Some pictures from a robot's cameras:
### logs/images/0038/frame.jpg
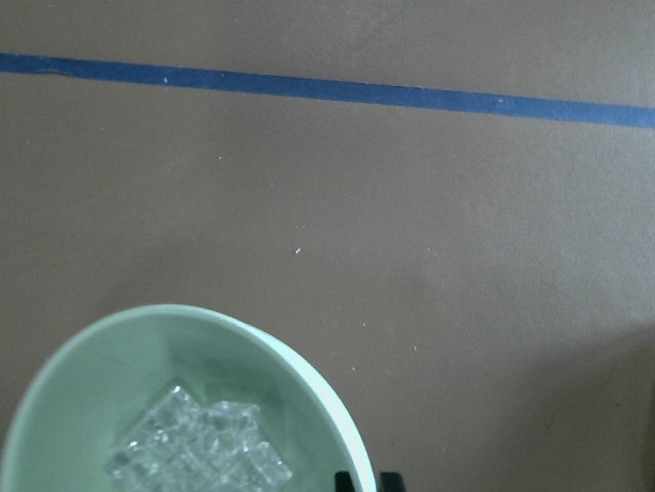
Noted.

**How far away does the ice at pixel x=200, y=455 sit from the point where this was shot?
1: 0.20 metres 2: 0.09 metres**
1

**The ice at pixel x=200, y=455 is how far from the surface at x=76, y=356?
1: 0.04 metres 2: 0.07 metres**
2

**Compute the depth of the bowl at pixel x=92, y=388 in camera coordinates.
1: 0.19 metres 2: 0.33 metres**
1

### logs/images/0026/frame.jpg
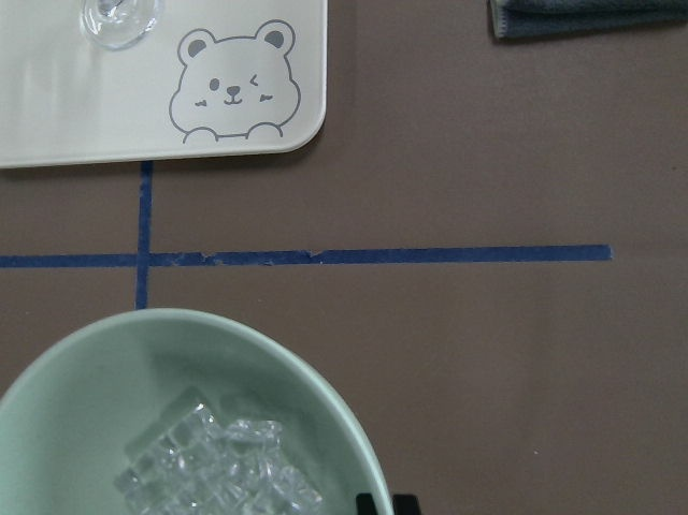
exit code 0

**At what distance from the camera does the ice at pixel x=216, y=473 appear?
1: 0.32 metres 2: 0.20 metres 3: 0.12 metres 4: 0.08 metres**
2

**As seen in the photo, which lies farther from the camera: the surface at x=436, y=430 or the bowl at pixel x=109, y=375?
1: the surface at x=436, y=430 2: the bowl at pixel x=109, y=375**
1

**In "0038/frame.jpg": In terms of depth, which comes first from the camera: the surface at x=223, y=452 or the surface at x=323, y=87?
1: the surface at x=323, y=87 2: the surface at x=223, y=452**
2

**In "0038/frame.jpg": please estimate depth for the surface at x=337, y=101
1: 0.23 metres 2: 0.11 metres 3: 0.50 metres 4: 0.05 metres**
1

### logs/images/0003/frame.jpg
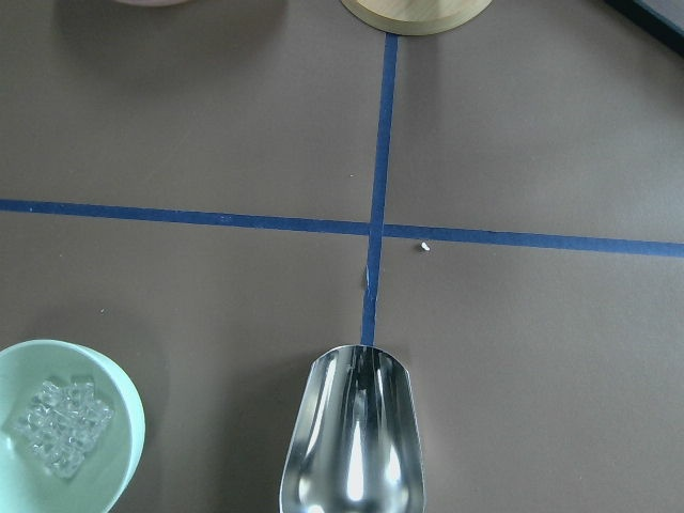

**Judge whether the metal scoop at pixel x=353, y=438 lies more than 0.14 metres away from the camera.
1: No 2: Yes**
2

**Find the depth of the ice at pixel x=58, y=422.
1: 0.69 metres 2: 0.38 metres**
2

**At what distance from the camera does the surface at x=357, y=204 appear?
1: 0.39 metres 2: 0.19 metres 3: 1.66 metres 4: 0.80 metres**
1

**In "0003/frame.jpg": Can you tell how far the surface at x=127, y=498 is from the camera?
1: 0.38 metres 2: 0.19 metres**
1

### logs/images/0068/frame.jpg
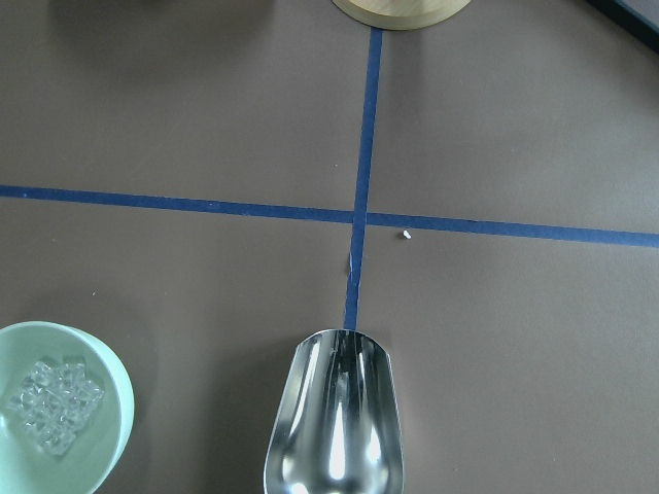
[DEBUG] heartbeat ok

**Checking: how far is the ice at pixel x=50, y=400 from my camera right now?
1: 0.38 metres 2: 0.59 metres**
1

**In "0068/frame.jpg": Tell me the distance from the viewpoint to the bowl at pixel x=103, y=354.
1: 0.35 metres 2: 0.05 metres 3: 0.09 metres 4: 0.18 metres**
1

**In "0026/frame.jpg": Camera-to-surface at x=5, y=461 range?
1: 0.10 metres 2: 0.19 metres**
2

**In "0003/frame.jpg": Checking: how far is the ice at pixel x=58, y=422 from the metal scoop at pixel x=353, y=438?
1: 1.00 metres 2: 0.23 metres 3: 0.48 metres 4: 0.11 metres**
2

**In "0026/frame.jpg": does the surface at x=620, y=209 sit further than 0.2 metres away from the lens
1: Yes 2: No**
1

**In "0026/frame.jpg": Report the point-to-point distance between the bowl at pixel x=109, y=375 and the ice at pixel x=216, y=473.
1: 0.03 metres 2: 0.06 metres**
2

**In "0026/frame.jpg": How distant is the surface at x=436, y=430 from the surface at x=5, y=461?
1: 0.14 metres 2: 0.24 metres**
2

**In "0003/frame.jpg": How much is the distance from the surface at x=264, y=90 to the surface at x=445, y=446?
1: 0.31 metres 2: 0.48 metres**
1

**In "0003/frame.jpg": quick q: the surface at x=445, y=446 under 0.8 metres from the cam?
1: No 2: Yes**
2

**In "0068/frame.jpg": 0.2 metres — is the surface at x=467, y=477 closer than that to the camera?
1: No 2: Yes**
1

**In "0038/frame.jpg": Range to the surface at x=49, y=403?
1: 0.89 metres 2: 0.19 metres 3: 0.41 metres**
2

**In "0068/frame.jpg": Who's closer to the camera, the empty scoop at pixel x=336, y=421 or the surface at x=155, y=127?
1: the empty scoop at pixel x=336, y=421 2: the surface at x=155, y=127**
1

